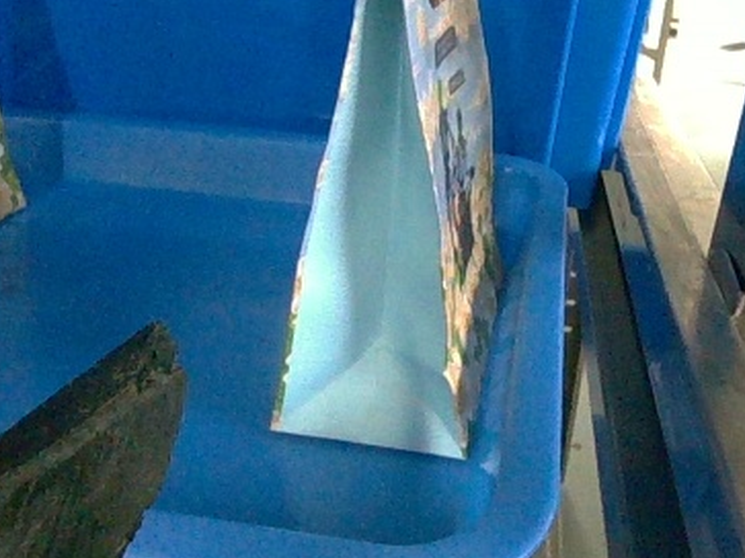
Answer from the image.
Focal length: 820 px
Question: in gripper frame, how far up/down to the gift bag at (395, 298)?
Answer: down by 99 millimetres

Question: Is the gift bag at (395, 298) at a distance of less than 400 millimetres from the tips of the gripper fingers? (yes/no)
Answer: yes

